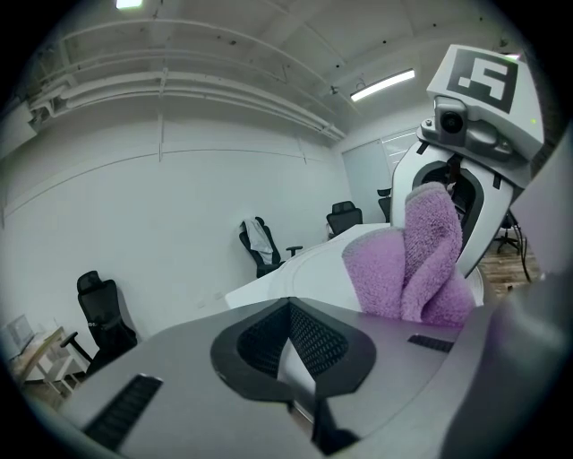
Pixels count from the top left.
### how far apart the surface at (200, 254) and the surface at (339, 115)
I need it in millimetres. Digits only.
4350

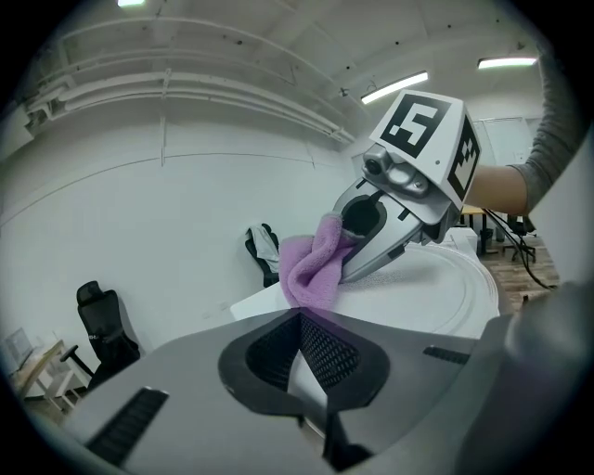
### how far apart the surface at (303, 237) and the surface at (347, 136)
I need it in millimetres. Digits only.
3600

